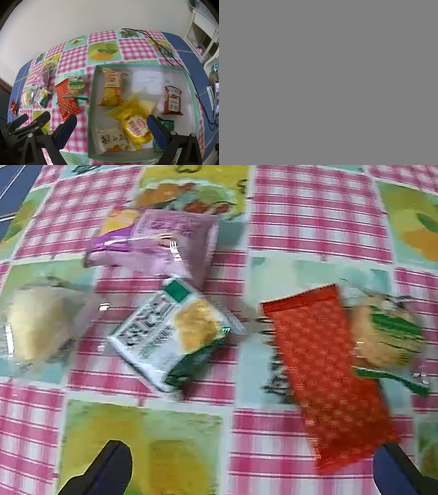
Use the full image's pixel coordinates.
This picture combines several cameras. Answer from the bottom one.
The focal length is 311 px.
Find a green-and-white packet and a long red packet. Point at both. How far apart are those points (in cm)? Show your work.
Green-and-white packet: pixel (175, 339), depth ≈ 18.4 cm
Long red packet: pixel (330, 374), depth ≈ 19.1 cm
Difference across the image ≈ 9.8 cm
Depth difference = 19.1 - 18.4 = 0.7 cm
Straight-line distance = √(difference across the image² + depth difference²) = √(9.8² + 0.7²) = 9.8 cm
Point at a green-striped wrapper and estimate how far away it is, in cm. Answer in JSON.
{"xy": [385, 333], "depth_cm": 18.5}
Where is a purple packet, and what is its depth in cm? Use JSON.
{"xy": [156, 239], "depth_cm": 20.0}
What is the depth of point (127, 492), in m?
0.172
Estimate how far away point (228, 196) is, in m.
0.258
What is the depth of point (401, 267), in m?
0.233
